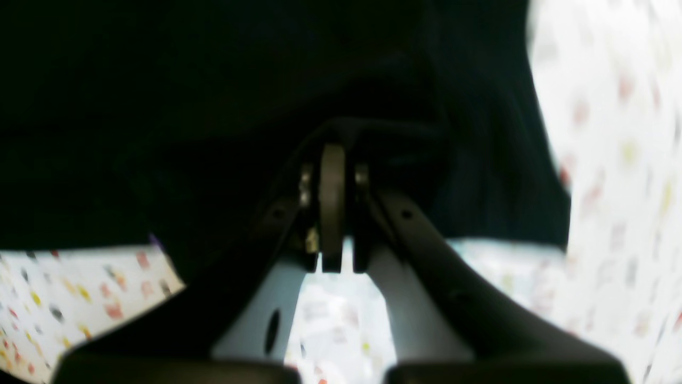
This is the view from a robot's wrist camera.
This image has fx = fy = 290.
depth at point (42, 319): 0.23 meters.
point (665, 95) to point (42, 319) straight line: 0.44 meters.
point (663, 348) z-depth: 0.18 meters.
camera range to point (665, 95): 0.14 meters.
